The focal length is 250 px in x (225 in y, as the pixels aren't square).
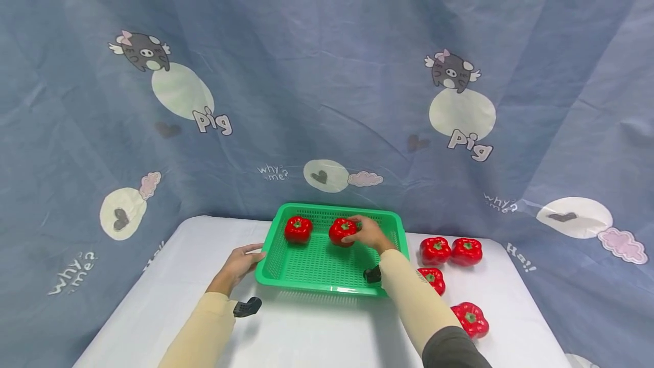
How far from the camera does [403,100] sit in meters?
0.525

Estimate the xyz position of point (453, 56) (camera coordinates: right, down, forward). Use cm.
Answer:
(21.0, -25.0, 43.7)

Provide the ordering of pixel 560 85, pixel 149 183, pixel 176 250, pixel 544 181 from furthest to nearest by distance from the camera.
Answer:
pixel 176 250
pixel 149 183
pixel 544 181
pixel 560 85

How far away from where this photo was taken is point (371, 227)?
57.8 cm

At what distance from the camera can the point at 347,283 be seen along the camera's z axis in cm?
63.4

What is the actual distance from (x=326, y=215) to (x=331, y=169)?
159mm

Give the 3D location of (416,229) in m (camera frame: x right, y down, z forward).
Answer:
(0.256, 0.162, 0.781)

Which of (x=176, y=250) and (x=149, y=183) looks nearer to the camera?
(x=149, y=183)

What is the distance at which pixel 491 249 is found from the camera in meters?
0.735

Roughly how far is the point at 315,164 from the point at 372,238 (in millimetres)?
249

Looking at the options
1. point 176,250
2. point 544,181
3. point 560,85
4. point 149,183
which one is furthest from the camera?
point 176,250

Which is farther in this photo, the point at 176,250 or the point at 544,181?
the point at 176,250

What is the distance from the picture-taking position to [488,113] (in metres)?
0.466

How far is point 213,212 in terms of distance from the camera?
2.700 feet

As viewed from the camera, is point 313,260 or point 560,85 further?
point 313,260

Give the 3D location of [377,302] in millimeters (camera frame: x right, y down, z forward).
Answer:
(102, 318, 595)

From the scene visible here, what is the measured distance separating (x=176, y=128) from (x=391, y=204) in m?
0.605

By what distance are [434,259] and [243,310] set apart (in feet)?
1.538

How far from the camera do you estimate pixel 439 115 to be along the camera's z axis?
543mm

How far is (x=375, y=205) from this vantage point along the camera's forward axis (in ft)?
2.370

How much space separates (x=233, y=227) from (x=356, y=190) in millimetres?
404

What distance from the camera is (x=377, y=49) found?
1.520ft

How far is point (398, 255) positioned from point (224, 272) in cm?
33.6
